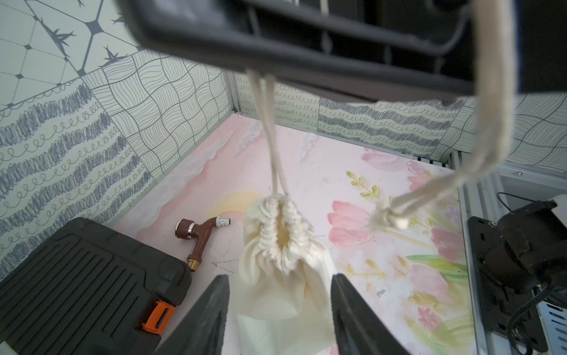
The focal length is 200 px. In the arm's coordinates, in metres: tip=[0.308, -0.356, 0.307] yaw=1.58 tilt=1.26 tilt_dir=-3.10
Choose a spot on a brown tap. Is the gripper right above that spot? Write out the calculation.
Brown tap: at (187, 230)
Spot straight below the gripper: (300, 354)
Error right in the picture ~ -0.217 m
Error up in the picture ~ 0.184 m
Picture right, in the arm's axes = (cos(yaw), sin(yaw)) = (cos(1.58), sin(1.58)) = (-0.009, 1.000)
Picture up, in the arm's axes = (-sin(yaw), cos(yaw)) = (-1.000, -0.009)
Move = error right * picture right + error up * picture up = -0.217 * (-0.009, 1.000) + 0.184 * (-1.000, -0.009) = (-0.182, -0.219) m
Target = tip + move = (0.308, -0.356) + (-0.182, -0.219) = (0.126, -0.575) m
Distance to move = sqrt((-0.182)**2 + (-0.219)**2) = 0.285 m
Lined up (within 0.02 m)? 0.285 >= 0.02, so no
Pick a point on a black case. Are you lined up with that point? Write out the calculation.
Black case: at (79, 296)
Spot straight below the gripper: (300, 354)
Error right in the picture ~ -0.323 m
Error up in the picture ~ 0.058 m
Picture right, in the arm's axes = (cos(yaw), sin(yaw)) = (cos(1.58), sin(1.58)) = (-0.009, 1.000)
Picture up, in the arm's axes = (-sin(yaw), cos(yaw)) = (-1.000, -0.009)
Move = error right * picture right + error up * picture up = -0.323 * (-0.009, 1.000) + 0.058 * (-1.000, -0.009) = (-0.055, -0.324) m
Target = tip + move = (0.308, -0.356) + (-0.055, -0.324) = (0.253, -0.680) m
Distance to move = sqrt((-0.055)**2 + (-0.324)**2) = 0.329 m
Lined up (within 0.02 m)? 0.329 >= 0.02, so no
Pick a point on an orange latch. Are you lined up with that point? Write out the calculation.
Orange latch: at (162, 313)
Spot straight below the gripper: (300, 354)
Error right in the picture ~ -0.205 m
Error up in the picture ~ 0.042 m
Picture right, in the arm's axes = (cos(yaw), sin(yaw)) = (cos(1.58), sin(1.58)) = (-0.009, 1.000)
Picture up, in the arm's axes = (-sin(yaw), cos(yaw)) = (-1.000, -0.009)
Move = error right * picture right + error up * picture up = -0.205 * (-0.009, 1.000) + 0.042 * (-1.000, -0.009) = (-0.040, -0.205) m
Target = tip + move = (0.308, -0.356) + (-0.040, -0.205) = (0.268, -0.561) m
Distance to move = sqrt((-0.040)**2 + (-0.205)**2) = 0.209 m
Lined up (within 0.02 m)? 0.209 >= 0.02, so no
